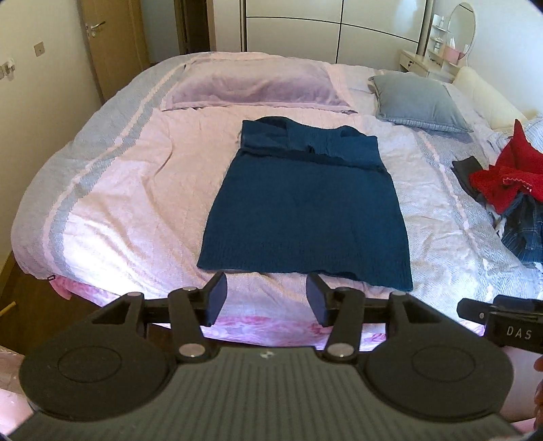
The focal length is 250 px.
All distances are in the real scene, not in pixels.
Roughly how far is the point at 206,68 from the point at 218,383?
1.16 m

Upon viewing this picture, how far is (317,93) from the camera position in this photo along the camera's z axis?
902mm

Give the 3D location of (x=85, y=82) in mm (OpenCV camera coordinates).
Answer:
(-1507, -1141, 1441)

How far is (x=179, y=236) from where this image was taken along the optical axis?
19.73 inches

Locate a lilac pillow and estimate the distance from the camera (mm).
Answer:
(251, 84), 891 mm

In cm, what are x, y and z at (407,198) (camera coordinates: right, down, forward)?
(36.7, -6.0, 60.0)

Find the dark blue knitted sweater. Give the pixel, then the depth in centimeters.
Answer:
(305, 210), 55.6 centimeters

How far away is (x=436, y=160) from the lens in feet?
2.40

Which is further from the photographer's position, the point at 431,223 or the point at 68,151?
the point at 68,151

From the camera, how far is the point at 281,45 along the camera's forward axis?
1.88 m

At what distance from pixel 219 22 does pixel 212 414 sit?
2.46 m

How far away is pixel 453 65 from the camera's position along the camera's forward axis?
4.006 feet

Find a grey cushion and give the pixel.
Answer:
(417,102)

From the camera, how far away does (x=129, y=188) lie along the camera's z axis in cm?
59.7

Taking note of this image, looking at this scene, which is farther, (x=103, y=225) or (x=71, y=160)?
(x=71, y=160)

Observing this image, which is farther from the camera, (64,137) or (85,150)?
(64,137)

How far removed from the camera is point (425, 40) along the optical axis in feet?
5.10

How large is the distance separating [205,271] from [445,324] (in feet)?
1.44

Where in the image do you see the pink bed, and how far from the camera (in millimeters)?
(129, 190), 589 millimeters

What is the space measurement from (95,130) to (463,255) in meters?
1.29

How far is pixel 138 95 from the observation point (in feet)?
3.18
